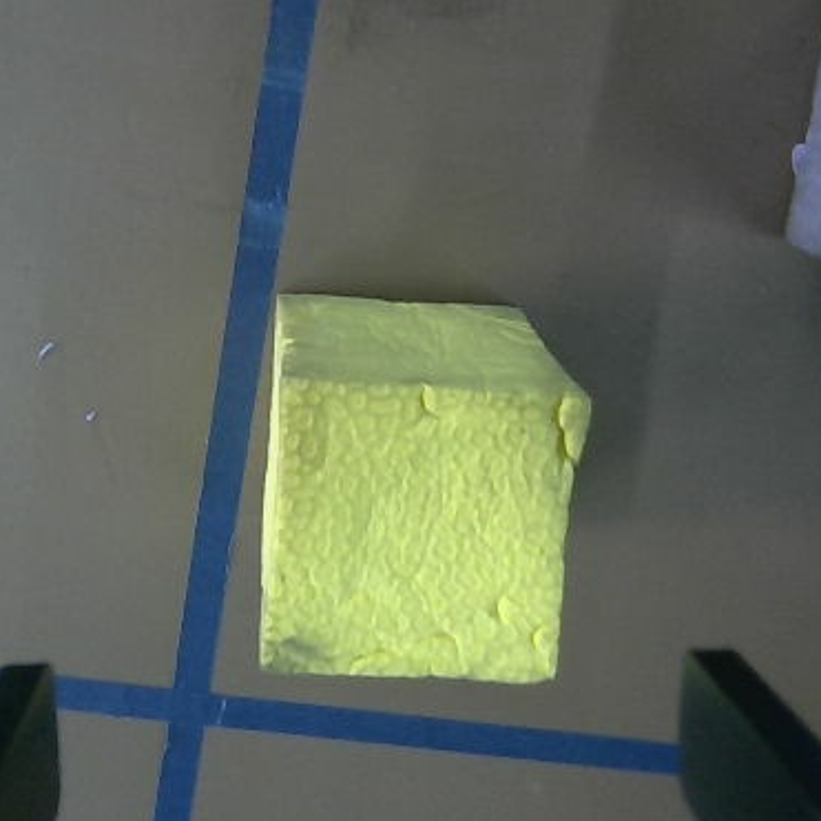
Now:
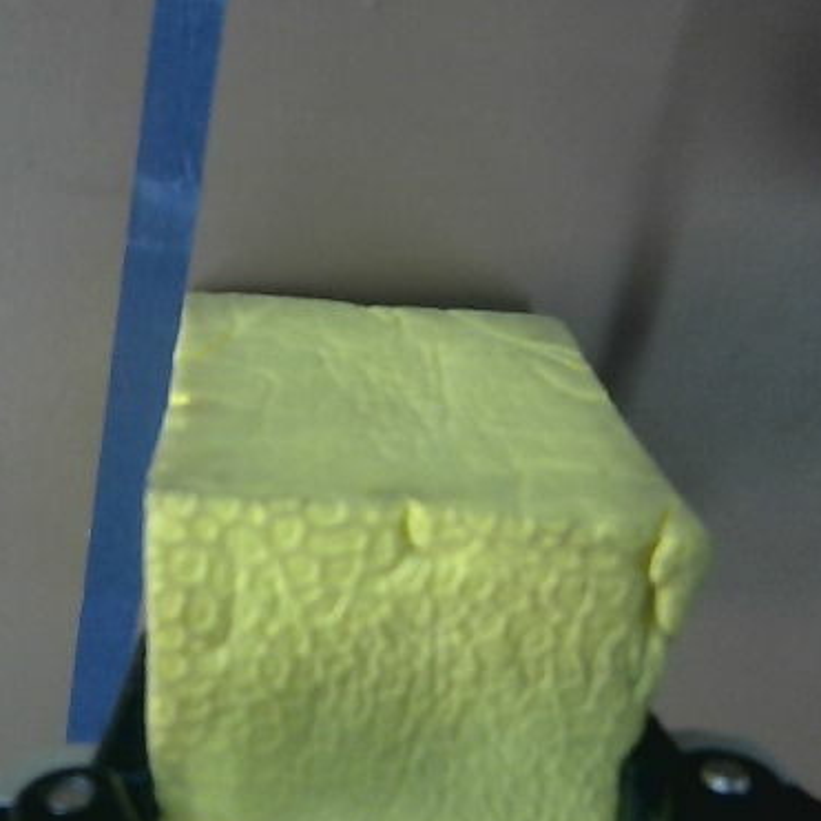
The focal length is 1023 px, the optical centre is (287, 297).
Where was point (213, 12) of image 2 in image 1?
[295, 97]
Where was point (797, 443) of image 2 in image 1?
[694, 387]
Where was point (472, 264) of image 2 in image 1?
[463, 259]
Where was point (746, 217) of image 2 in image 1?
[647, 229]
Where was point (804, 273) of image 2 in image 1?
[689, 267]
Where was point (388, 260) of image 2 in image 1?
[407, 256]
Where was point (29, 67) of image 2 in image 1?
[180, 132]
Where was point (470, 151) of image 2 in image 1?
[460, 184]
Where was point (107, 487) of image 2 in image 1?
[219, 410]
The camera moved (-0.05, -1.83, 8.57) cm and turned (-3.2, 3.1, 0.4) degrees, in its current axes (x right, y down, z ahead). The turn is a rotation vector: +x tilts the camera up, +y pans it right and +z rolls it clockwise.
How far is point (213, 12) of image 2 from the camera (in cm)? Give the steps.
Match in image 1: (295, 97)
Lens distortion: small
Corrected for the turn = (295, 97) rotated by (3.2, -3.1, -0.4) degrees = (238, 37)
Parallax in x = 238 − 213 = 25 px
Pixels from centre = 238 − 287 = -49 px
Depth = (focal length × move right − pixels from centre × move ahead) / parallax = (1023 × (-0.05) − (-49) × 8.57) / 25 = (-51.15 − (-419.93)) / 25 = 368.78 / 25 = 14.8 cm
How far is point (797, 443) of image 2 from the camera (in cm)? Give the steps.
Match in image 1: (694, 387)
Lens distortion: small
Corrected for the turn = (694, 387) rotated by (3.2, -3.1, -0.4) degrees = (630, 326)
Parallax in x = 630 − 797 = -167 px
Pixels from centre = 630 − 287 = 343 px
Depth = (focal length × move right − pixels from centre × move ahead) / parallax = (1023 × (-0.05) − 343 × 8.57) / (-167) = (-51.15 − 2939.51) / (-167) = -2990.66 / (-167) = 17.9 cm
